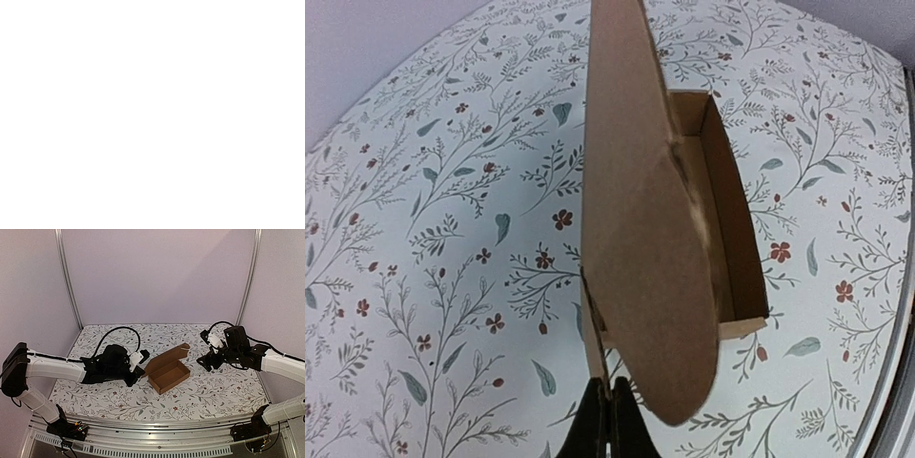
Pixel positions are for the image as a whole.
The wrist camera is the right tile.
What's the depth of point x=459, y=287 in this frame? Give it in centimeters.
Roughly 22.8 centimeters.
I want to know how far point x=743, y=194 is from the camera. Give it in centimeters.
Roughly 20.2 centimeters.
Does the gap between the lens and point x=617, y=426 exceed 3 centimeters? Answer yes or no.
Yes.
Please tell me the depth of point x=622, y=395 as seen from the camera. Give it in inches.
Roughly 3.1 inches.
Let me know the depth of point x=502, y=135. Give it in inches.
Roughly 11.8 inches.
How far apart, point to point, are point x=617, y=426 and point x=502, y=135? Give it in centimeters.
Roughly 28.9 centimeters.
